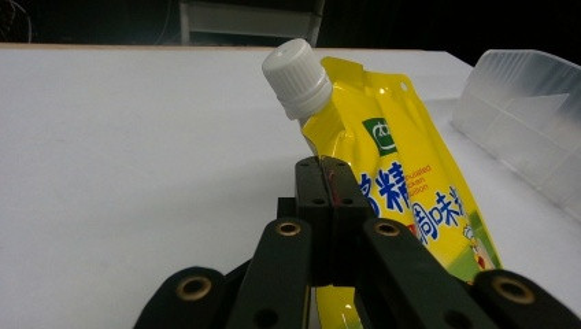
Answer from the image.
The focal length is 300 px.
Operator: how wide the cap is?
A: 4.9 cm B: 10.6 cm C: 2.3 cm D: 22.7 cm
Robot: C
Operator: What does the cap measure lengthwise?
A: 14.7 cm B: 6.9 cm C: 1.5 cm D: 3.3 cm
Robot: D
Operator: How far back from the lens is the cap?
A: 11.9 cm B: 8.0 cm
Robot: A
